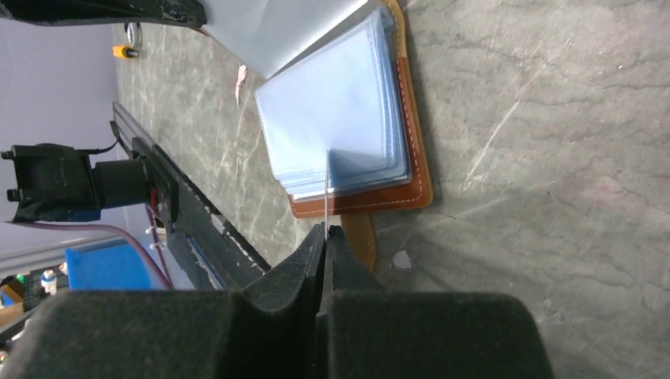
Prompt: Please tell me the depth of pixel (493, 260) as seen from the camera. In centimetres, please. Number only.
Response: 12.1

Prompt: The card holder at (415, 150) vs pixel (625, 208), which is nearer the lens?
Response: pixel (625, 208)

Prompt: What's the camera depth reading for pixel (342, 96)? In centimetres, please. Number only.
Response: 14.7

